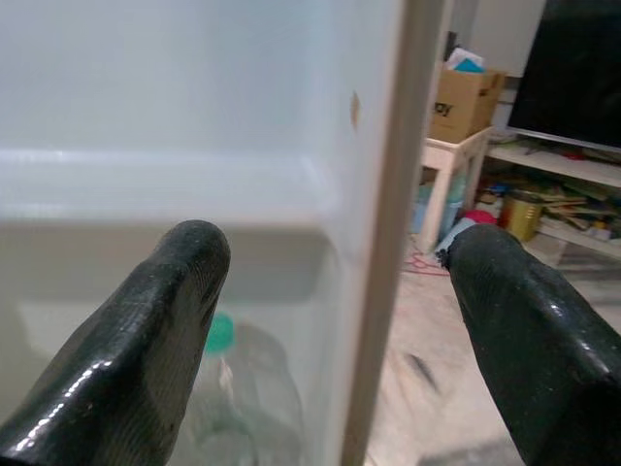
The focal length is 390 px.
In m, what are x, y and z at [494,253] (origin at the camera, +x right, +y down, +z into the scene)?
(0.040, 0.006, 0.085)

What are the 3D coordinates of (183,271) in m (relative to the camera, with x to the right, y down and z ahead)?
(-0.025, 0.009, 0.077)

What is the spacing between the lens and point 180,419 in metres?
0.075

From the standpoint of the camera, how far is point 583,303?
0.220 ft

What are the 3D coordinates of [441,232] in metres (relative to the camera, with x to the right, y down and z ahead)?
(0.453, 0.018, 1.365)

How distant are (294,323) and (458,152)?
109.8 centimetres

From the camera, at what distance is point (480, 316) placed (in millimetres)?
87

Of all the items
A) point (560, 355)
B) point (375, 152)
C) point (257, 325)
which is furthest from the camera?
point (257, 325)

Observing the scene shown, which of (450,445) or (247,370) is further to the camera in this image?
(450,445)

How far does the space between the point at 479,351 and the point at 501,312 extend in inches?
0.65

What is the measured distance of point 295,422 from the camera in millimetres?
340

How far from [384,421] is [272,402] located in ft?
1.992

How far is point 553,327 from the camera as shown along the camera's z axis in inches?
2.51

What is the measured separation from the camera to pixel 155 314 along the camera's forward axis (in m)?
0.064

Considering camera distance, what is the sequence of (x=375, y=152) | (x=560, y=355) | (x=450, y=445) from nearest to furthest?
(x=560, y=355)
(x=375, y=152)
(x=450, y=445)

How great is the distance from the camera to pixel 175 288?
0.071 m

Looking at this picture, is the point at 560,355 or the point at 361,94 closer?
the point at 560,355

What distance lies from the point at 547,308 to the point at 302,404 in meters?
0.301

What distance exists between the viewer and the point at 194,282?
79mm

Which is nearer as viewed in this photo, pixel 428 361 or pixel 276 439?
pixel 276 439

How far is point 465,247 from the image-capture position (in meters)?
0.096

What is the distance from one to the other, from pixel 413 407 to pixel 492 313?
2.930ft
